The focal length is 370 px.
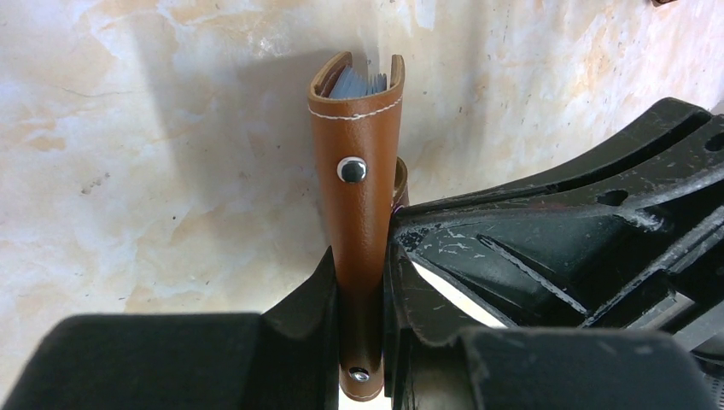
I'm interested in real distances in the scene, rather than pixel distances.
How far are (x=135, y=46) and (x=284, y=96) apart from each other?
0.157 feet

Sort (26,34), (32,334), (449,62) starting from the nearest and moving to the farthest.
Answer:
(26,34) → (32,334) → (449,62)

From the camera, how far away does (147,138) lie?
114mm

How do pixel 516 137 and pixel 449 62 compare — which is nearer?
pixel 449 62

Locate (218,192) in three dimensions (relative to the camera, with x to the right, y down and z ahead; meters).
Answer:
(-0.054, -0.004, 0.132)

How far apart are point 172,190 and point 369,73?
0.088m

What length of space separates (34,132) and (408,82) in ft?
0.438

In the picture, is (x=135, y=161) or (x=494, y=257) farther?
(x=494, y=257)

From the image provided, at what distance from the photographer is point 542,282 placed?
0.141m

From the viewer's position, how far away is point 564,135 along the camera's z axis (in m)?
0.269

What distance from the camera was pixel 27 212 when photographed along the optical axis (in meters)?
0.102

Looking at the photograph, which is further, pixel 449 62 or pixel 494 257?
pixel 449 62

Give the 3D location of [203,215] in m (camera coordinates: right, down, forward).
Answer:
(-0.059, 0.004, 0.132)

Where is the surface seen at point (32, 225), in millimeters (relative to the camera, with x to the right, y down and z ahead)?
(-96, 6, 104)

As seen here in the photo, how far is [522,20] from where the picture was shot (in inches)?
7.90

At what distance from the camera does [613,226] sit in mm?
133

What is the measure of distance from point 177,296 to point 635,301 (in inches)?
6.46

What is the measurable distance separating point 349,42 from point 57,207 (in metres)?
0.112

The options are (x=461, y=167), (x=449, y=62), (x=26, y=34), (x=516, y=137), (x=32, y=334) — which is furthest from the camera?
(x=516, y=137)

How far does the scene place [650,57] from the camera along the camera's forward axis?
0.314 meters

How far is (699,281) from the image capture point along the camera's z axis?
123mm

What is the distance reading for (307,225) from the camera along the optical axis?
0.525 ft

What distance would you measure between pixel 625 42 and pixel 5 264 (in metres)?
0.374
